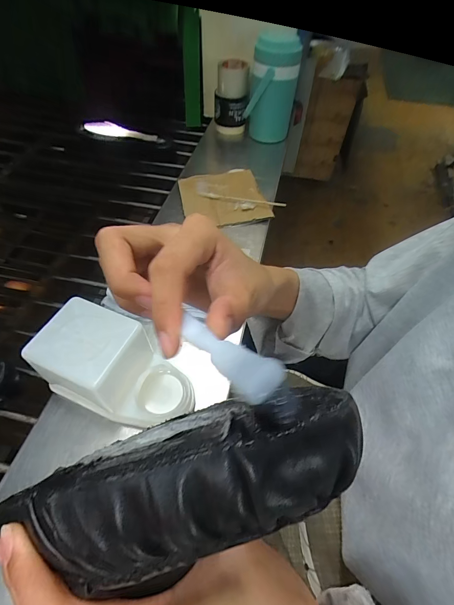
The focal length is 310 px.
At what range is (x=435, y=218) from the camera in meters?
2.126

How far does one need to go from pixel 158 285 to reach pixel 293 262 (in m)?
1.687

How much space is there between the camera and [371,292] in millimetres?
351

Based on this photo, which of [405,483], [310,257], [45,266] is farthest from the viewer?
[310,257]

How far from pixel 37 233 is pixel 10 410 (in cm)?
79.9

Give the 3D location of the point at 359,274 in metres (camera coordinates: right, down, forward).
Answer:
(0.156, -0.033, 0.370)

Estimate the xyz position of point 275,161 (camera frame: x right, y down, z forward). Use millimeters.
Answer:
(164, -480, 1068)

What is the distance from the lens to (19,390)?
1.556 ft

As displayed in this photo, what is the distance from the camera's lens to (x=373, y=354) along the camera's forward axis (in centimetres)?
35.6

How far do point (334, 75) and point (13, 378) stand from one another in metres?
2.024

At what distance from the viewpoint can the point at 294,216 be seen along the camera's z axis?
5.919 ft

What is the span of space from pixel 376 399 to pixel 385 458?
53 mm

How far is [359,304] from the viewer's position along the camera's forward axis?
13.95 inches

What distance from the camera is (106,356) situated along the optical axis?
13.95 inches

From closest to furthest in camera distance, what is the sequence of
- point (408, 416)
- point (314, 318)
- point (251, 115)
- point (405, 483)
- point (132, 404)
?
point (405, 483) → point (408, 416) → point (314, 318) → point (132, 404) → point (251, 115)

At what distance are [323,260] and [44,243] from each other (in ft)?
4.711

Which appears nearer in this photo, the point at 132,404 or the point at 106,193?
the point at 132,404

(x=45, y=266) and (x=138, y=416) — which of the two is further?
(x=45, y=266)

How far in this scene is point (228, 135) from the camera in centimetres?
93.0

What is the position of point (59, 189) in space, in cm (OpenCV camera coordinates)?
(-50.0, -33.6, 93.6)

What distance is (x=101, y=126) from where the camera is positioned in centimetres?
87.7

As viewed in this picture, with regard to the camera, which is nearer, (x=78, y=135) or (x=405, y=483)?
(x=405, y=483)

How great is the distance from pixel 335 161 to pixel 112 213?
168.2cm
